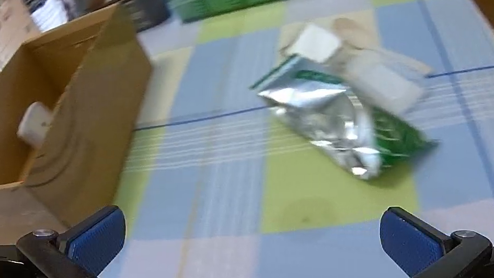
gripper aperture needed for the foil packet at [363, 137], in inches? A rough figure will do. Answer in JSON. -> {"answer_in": 3}
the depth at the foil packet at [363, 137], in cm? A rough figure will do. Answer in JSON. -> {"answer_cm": 35}
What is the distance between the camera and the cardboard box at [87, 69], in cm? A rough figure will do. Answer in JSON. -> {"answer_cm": 44}
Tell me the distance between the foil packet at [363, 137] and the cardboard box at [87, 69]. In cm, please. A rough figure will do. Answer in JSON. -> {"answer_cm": 32}
